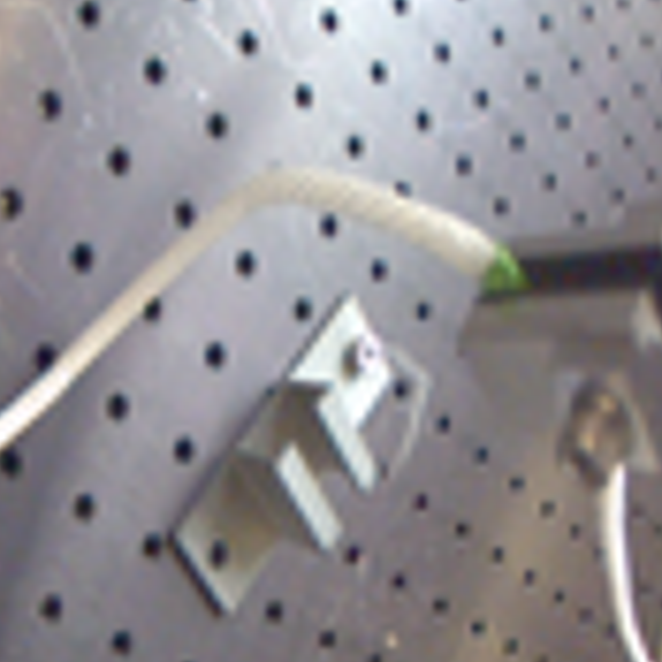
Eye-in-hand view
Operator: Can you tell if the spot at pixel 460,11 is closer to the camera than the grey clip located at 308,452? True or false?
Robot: false
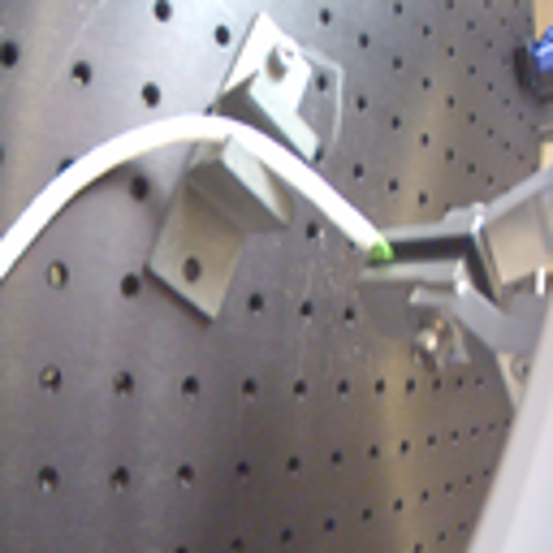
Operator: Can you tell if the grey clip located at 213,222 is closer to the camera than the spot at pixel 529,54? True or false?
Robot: true
